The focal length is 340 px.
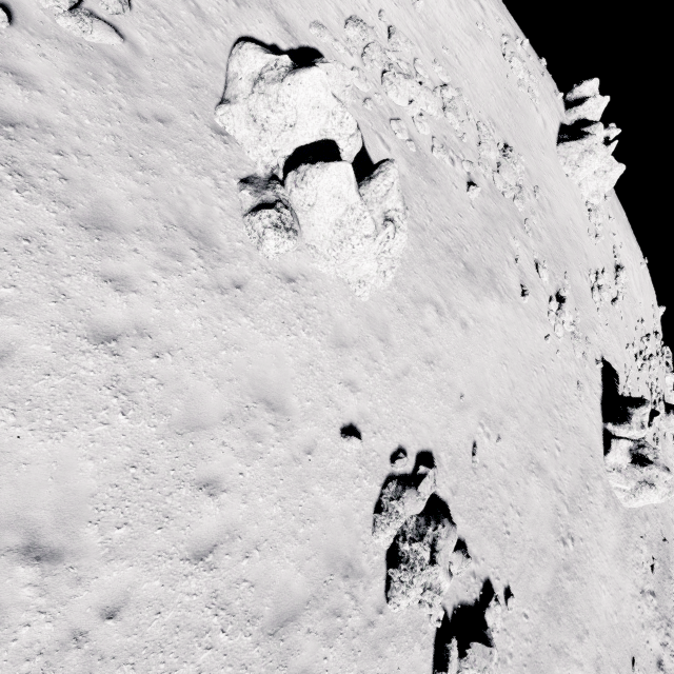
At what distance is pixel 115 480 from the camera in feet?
18.0

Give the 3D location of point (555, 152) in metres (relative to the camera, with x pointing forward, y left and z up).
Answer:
(25.52, -16.55, 13.99)

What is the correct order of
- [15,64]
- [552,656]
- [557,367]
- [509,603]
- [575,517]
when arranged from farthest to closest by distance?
1. [557,367]
2. [575,517]
3. [552,656]
4. [509,603]
5. [15,64]

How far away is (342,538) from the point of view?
7883mm

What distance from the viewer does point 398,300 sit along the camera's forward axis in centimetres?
1138

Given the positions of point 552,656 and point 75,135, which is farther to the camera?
point 552,656

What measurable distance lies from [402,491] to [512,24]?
35.5 m

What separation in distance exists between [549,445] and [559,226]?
15.5 m

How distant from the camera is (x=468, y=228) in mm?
15547

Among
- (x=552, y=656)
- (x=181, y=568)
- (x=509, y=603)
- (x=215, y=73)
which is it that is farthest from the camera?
(x=552, y=656)

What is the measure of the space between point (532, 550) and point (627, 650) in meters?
10.2

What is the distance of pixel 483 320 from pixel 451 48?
15.9 meters

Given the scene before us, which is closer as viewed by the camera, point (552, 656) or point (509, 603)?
point (509, 603)

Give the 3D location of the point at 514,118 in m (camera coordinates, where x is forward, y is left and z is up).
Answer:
(21.84, -11.50, 14.16)

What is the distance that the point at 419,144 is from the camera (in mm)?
14695

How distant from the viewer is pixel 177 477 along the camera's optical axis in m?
6.05

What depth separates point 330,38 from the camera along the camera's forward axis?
492 inches

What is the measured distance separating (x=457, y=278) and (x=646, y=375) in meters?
33.2

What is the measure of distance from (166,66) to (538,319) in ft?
62.3

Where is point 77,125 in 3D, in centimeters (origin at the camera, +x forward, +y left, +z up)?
(658, 507, 412)

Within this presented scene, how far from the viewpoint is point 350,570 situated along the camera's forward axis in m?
7.79

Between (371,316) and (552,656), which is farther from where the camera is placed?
(552,656)

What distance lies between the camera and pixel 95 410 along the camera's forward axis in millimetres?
5539
